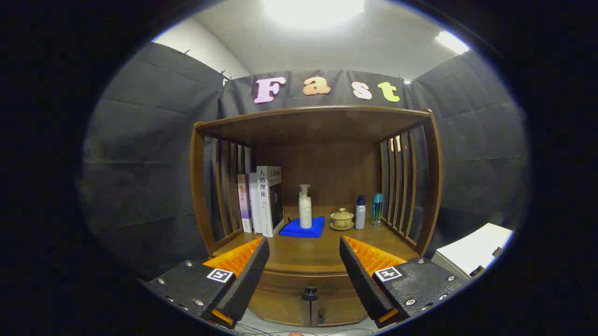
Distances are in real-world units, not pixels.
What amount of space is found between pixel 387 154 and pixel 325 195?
303 mm

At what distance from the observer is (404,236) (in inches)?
13.16

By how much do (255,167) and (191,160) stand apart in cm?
34.7

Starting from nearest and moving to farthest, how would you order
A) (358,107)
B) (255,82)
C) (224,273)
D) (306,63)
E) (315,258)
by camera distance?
(224,273) → (358,107) → (315,258) → (255,82) → (306,63)

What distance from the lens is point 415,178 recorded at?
30.5cm

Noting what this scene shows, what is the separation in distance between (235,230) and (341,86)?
4.089 ft

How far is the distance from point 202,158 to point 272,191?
25.2 centimetres

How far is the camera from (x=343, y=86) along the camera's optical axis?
3.188ft

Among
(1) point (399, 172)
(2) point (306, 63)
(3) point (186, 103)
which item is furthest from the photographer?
(2) point (306, 63)

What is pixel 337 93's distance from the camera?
97.5cm

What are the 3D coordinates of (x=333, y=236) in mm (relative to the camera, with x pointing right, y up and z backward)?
(100, -231, -451)

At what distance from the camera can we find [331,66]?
4.587ft

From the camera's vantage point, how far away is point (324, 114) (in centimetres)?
27.4

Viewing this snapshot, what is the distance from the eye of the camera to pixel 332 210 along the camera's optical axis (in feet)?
1.967

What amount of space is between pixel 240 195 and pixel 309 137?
316 millimetres

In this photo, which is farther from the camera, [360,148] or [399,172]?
[360,148]

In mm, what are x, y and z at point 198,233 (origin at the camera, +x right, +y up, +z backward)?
(-664, -434, -738)

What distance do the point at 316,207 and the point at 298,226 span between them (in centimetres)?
13.8

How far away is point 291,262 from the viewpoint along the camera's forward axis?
31.4cm

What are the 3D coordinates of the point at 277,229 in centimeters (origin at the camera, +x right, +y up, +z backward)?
(-9.0, -22.6, -50.9)

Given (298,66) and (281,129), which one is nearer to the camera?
(281,129)

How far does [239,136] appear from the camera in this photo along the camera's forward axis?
0.416 metres

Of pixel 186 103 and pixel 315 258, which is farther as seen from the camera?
pixel 186 103
